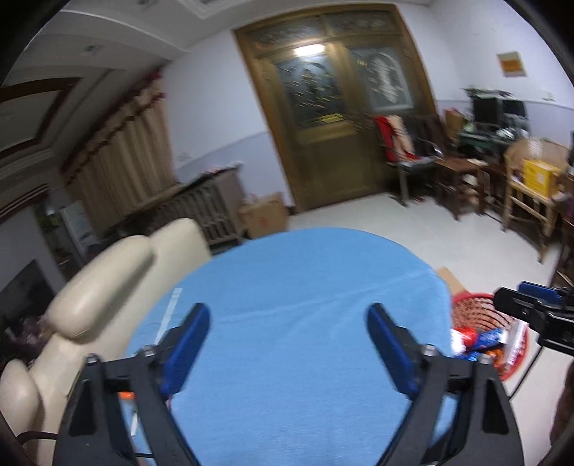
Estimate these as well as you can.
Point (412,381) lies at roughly 6.2 cm from the camera.
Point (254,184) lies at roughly 277.6 cm from the camera.
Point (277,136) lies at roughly 245.8 cm from the camera.
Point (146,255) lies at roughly 73.5 cm from the camera.
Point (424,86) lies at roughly 188.1 cm from the camera.
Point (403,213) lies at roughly 205.5 cm from the camera.
